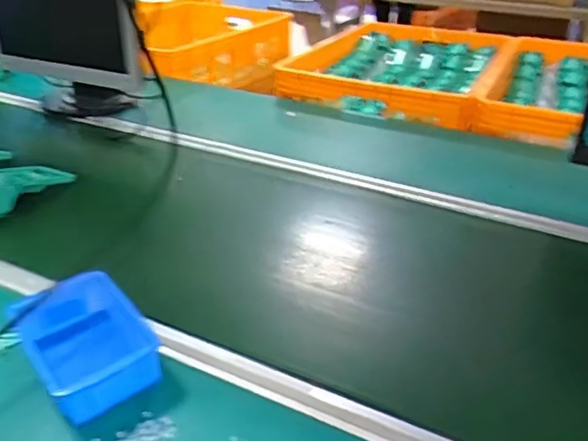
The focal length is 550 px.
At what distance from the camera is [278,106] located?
1.337 metres

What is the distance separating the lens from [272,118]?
4.329 feet

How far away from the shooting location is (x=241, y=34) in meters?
1.684

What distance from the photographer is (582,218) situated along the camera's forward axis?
0.838 metres

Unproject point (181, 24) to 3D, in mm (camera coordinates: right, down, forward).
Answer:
(-411, -717, 2012)

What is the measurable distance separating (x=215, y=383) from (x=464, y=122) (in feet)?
2.728

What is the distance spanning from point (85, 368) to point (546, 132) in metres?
0.880

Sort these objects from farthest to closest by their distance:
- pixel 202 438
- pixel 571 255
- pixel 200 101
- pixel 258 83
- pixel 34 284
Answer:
1. pixel 258 83
2. pixel 200 101
3. pixel 571 255
4. pixel 34 284
5. pixel 202 438

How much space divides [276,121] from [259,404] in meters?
0.901

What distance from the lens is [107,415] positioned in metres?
0.497

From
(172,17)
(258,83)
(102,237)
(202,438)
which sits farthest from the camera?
(172,17)

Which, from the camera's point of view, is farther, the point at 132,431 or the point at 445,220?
the point at 445,220

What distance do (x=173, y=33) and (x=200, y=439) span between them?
1.822 meters

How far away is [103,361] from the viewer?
1.620 ft

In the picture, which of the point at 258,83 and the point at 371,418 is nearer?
the point at 371,418

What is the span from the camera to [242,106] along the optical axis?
54.64 inches

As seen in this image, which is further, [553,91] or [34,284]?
[553,91]

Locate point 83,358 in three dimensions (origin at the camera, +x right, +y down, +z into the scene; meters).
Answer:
(-0.189, 0.124, 0.496)

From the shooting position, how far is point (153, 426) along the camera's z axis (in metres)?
0.485

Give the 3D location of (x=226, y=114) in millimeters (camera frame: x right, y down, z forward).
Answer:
(-170, -269, 1390)

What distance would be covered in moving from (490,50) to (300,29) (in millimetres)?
967

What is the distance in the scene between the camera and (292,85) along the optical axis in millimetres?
1274

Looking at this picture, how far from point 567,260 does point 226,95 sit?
936 millimetres
